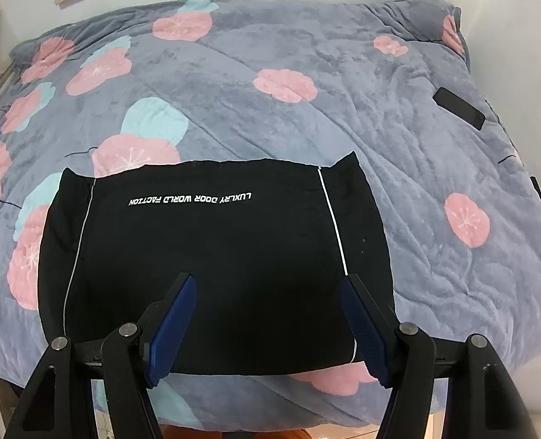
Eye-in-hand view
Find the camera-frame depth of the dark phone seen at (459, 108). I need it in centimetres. about 50.6 centimetres
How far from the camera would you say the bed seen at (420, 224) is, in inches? about 15.4 inches
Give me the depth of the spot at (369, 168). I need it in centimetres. about 44.7 centimetres
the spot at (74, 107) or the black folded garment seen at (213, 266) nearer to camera the black folded garment seen at (213, 266)
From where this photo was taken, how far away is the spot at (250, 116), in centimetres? about 49.5 centimetres
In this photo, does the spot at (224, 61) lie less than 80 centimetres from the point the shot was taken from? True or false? true
